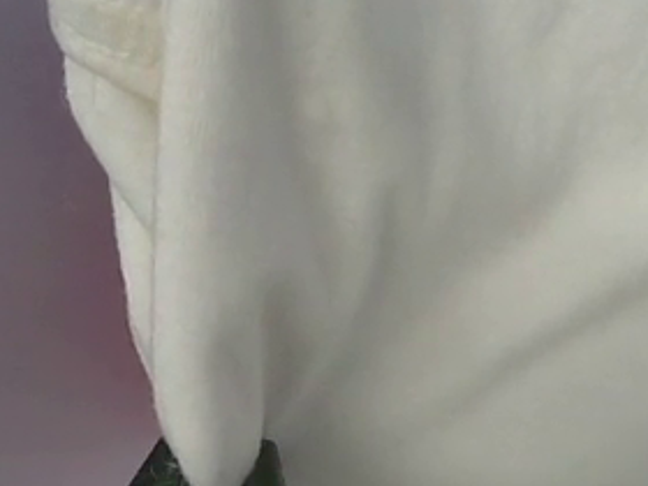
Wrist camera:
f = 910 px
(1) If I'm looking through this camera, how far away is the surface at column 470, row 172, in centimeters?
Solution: Around 18.2 centimeters
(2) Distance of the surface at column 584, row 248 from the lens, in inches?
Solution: Around 7.7 inches
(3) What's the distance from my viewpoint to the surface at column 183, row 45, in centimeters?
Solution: Around 13.4 centimeters
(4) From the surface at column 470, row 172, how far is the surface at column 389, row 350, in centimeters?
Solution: Around 3.8 centimeters
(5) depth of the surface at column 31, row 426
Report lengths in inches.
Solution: Around 11.5 inches
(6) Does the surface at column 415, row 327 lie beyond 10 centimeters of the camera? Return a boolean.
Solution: True
